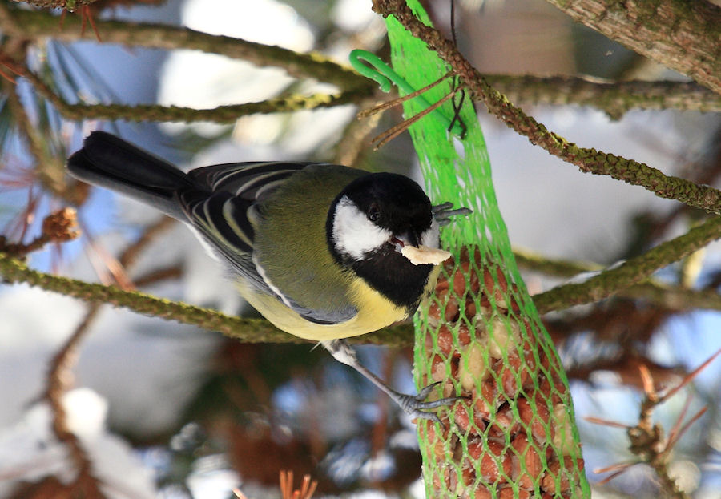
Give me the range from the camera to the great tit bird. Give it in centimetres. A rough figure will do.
approximately 33 cm
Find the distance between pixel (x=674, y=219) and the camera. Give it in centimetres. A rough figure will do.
approximately 41 cm
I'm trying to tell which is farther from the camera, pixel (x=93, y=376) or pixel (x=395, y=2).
pixel (x=93, y=376)
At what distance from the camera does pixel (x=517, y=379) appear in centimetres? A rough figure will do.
approximately 28 cm
